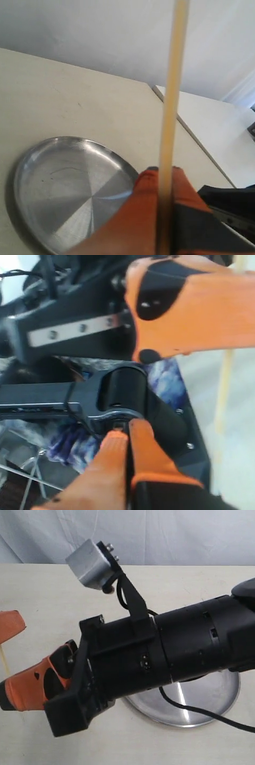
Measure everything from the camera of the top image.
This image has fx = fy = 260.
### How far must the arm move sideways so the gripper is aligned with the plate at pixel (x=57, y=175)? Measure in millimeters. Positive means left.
177

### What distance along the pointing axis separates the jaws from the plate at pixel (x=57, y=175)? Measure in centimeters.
27.5

